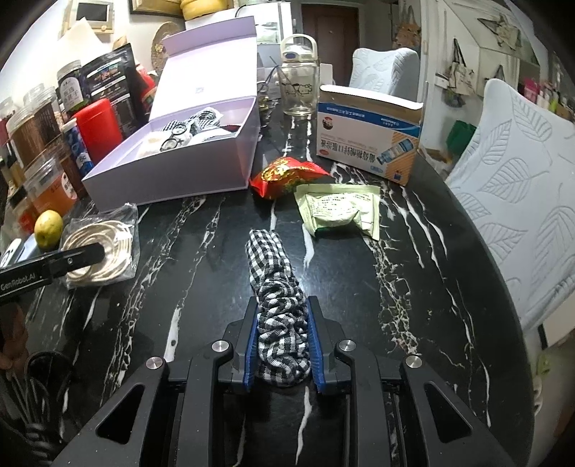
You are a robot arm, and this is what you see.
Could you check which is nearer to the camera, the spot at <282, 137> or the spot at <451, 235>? The spot at <451, 235>
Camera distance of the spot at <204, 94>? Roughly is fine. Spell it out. Three hundred twenty-seven millimetres
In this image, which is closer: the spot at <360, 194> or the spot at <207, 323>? The spot at <207, 323>
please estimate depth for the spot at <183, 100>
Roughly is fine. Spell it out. Three hundred twenty-eight millimetres
